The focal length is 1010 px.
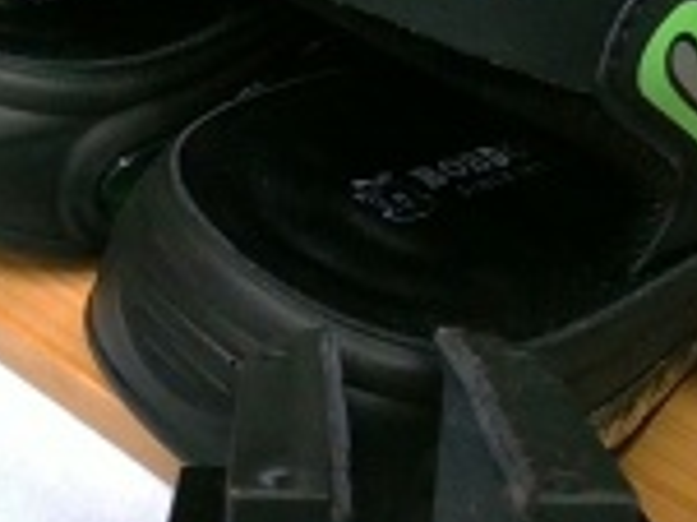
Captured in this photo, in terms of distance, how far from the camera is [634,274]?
0.113 metres

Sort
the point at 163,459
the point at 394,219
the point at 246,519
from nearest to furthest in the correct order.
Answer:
the point at 246,519
the point at 394,219
the point at 163,459

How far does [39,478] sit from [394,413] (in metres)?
0.068

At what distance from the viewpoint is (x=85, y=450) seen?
144 millimetres

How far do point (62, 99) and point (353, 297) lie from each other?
0.215 ft

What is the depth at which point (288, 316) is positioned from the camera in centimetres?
9.6

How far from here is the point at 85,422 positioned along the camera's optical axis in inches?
5.75

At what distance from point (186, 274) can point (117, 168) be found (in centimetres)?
4.8

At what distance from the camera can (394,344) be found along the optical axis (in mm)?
94

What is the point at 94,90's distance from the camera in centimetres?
14.3

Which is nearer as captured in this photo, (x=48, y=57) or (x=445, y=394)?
(x=445, y=394)

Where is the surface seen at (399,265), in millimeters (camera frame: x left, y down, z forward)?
(-5, 1, 104)

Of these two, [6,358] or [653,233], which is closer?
[653,233]

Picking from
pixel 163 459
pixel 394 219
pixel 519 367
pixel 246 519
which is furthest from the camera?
pixel 163 459

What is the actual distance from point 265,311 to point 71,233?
6.5 centimetres

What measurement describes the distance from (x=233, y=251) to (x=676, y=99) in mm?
50

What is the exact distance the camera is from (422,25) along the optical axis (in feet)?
0.397

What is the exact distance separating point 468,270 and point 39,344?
2.79 inches

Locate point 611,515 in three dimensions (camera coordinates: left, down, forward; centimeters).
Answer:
(-1.8, 1.7, 6.7)

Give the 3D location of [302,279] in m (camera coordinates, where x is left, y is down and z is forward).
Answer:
(0.005, 0.002, 0.099)

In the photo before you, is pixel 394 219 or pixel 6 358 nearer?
pixel 394 219

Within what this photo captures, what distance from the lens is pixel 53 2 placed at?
151 mm

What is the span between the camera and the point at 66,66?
14.2 centimetres
